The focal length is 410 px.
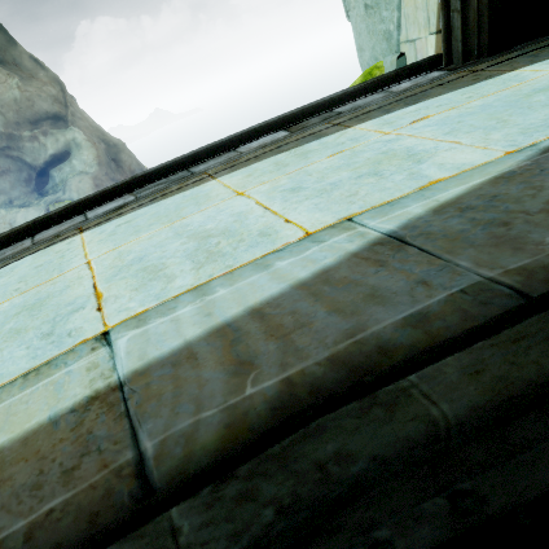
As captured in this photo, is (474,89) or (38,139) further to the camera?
(38,139)

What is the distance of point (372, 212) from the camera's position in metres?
1.41

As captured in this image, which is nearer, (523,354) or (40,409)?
(523,354)

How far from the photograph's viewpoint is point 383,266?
106cm

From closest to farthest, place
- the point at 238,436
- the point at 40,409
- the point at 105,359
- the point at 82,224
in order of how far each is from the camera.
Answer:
the point at 238,436, the point at 40,409, the point at 105,359, the point at 82,224

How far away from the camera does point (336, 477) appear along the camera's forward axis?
0.49m

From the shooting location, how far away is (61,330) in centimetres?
133

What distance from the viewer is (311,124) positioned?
11.6ft

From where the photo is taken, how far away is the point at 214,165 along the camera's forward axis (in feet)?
11.1

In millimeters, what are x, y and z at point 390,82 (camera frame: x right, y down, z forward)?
(981, -1636, 3964)

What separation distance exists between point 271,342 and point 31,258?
2.27 m

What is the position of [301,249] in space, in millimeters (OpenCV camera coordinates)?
(77, -71, 1320)

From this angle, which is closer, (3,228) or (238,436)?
(238,436)

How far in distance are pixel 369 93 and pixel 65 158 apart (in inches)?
1608

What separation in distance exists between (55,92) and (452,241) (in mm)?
45944

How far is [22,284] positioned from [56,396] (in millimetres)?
1354

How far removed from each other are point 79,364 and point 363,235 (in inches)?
35.1

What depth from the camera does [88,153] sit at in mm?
37862

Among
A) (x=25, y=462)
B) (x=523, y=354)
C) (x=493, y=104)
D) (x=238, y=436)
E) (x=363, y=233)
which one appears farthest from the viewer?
(x=493, y=104)

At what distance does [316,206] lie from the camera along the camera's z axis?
1646 mm

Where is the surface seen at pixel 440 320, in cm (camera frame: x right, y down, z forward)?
(31, 9, 81)

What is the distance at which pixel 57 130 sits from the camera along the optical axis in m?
38.1

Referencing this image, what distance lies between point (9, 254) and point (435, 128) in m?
2.87
